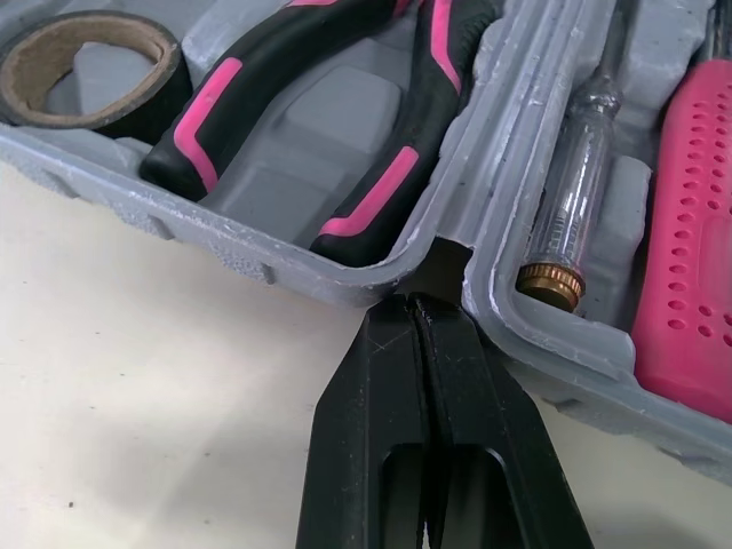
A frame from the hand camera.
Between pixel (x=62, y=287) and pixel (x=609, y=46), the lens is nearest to pixel (x=62, y=287).
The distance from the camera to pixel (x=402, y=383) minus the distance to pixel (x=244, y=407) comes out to -24 mm.
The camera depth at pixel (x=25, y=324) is 94 mm.
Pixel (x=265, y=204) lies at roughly 102 mm from the camera.
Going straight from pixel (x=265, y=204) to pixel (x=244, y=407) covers 44 mm.
